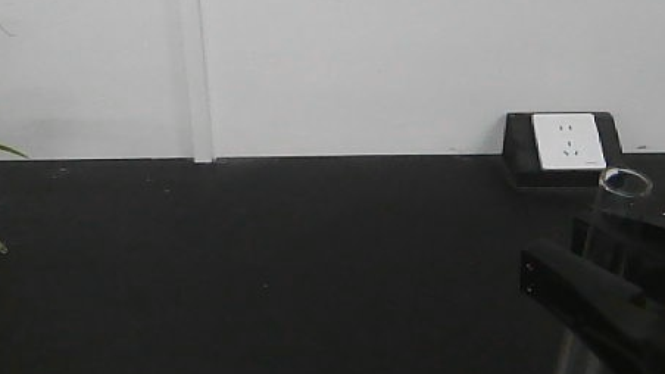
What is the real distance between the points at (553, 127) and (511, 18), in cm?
16.3
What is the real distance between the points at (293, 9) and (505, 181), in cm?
37.1
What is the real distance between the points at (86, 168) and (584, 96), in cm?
71.7
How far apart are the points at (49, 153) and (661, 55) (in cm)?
88.3
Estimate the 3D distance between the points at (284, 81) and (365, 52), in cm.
12.0
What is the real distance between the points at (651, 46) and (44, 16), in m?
0.83
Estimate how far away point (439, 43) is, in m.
0.98
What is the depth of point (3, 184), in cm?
100.9
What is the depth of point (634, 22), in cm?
98.8
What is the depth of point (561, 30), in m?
0.98
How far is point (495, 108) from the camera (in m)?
1.02
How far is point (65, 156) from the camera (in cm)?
105.6
